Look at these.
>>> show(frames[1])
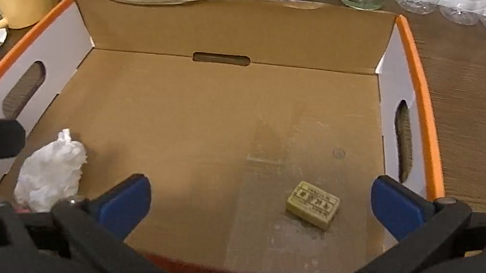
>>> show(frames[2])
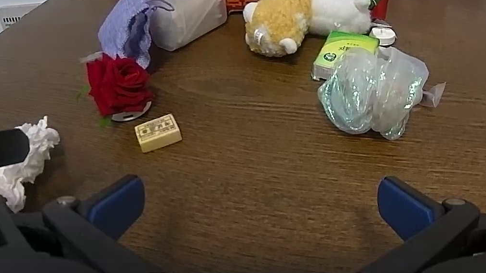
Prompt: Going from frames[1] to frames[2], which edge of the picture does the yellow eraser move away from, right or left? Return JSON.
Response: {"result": "right"}

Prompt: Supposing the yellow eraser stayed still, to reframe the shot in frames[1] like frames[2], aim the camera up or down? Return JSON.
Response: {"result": "down"}

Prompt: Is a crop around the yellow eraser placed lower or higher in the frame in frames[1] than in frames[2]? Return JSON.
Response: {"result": "lower"}

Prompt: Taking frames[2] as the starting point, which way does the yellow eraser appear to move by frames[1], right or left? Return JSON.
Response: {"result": "right"}

